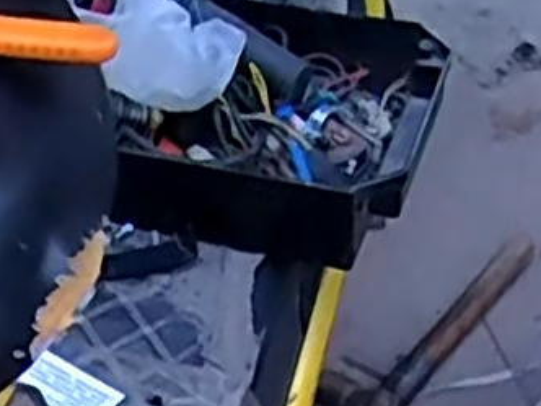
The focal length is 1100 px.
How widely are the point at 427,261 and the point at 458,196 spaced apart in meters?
0.095

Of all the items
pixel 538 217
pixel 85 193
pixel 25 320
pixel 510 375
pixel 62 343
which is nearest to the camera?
pixel 25 320

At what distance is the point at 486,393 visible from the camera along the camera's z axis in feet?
3.580

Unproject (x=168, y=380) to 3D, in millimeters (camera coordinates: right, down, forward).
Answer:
(-66, 115, 705)

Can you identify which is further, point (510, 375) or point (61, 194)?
point (510, 375)

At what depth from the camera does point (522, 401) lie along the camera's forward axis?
42.01 inches

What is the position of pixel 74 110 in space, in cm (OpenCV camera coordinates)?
(-8.0, -3.8, 44.2)

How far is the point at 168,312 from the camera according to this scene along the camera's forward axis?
74.6cm

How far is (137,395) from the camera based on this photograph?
27.38 inches

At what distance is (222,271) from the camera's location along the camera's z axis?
0.773 metres

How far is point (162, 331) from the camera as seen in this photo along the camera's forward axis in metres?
0.736

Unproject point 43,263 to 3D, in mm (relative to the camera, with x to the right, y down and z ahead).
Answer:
(-78, 21, 372)

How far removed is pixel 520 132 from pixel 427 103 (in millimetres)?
545

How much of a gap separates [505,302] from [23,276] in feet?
2.886

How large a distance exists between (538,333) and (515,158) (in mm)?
242

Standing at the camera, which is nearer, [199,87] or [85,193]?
[85,193]

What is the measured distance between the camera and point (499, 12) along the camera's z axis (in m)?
1.453

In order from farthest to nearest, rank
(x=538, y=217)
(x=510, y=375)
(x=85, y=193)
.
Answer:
(x=538, y=217), (x=510, y=375), (x=85, y=193)

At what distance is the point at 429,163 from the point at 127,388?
2.146ft

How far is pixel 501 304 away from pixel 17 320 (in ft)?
2.880

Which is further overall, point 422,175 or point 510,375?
point 422,175

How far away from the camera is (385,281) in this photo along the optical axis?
118.9 centimetres

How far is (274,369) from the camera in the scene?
31.12 inches
